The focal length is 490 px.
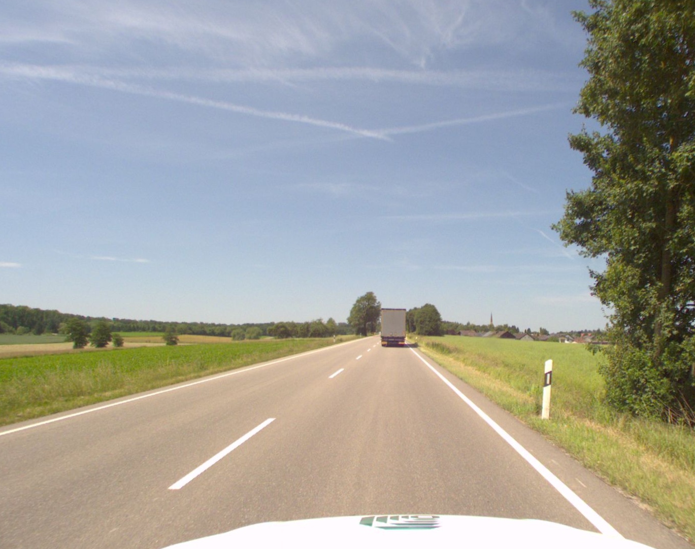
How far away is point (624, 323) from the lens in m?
11.5

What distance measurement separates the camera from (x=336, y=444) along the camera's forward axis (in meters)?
6.58

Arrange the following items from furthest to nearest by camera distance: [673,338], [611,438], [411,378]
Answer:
1. [411,378]
2. [673,338]
3. [611,438]

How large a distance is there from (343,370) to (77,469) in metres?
14.0

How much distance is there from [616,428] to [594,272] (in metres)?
6.14

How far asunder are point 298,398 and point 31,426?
16.8ft

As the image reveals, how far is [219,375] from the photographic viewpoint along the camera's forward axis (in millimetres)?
17401

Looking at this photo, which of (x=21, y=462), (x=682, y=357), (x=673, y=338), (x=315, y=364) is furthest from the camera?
(x=315, y=364)

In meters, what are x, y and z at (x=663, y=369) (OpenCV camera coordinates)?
(6.04, 1.78, 8.73)

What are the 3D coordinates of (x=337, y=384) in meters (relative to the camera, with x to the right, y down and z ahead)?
(-0.23, 3.22, 14.28)

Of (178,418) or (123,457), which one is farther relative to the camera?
(178,418)

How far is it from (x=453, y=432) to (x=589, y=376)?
13242mm

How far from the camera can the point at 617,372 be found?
1147 cm

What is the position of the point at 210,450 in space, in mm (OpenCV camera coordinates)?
(-1769, 2299, 6454)

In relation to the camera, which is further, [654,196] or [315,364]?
[315,364]

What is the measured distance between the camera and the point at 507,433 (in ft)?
22.8

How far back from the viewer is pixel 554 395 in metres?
12.8

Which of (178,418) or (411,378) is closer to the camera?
(178,418)

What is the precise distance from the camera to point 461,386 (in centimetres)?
1333

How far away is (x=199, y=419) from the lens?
8.84m

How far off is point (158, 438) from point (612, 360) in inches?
380

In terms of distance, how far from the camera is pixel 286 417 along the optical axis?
893 centimetres

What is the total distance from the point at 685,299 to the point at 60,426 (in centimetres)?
1211
